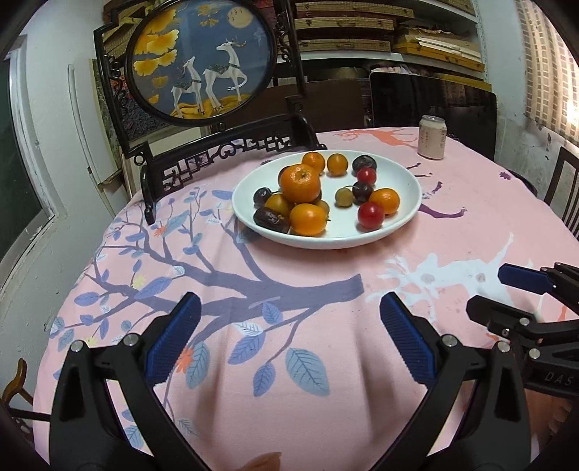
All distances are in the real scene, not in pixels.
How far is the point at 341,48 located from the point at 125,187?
155.8 centimeters

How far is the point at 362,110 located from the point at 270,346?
120.4 centimeters

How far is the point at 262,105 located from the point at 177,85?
81.7 centimeters

